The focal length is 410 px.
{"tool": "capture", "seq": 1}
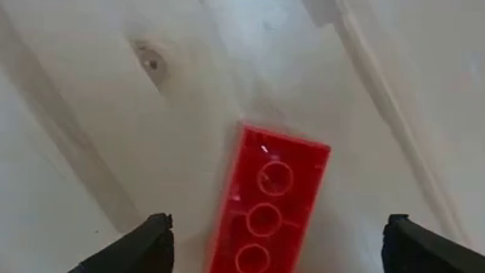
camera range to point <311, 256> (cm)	17.5
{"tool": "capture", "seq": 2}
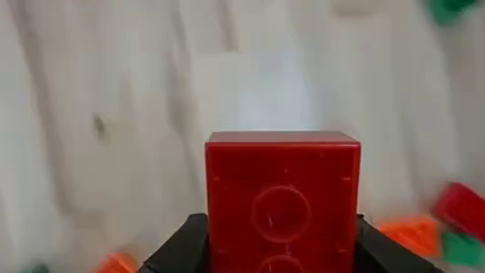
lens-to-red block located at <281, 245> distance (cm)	8.1
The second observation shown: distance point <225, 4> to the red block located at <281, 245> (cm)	30.8
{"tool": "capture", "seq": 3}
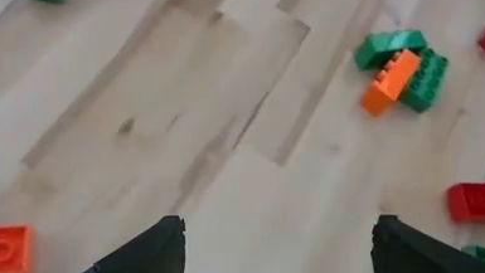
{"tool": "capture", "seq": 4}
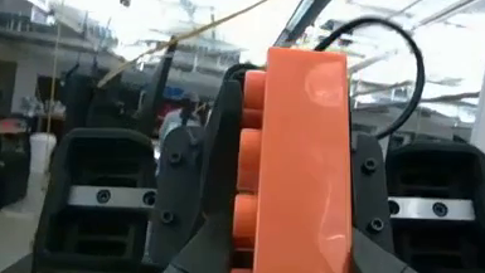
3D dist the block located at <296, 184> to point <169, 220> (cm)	7.9
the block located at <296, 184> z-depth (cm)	8.8
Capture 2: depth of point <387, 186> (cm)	35.9
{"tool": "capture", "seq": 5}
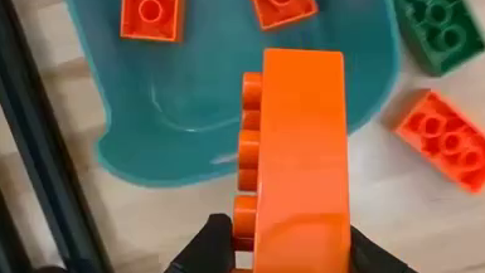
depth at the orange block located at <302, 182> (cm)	9.1
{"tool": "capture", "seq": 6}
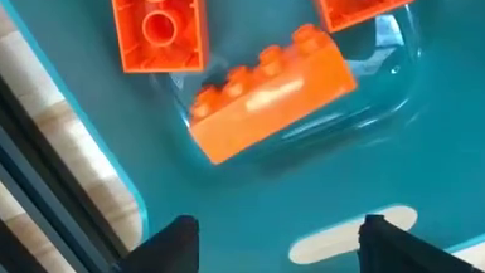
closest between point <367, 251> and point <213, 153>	point <367, 251>
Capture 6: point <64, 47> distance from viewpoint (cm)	14.5
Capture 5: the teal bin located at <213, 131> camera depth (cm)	25.5
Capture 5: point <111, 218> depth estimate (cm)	27.5
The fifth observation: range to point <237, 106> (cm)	25.9
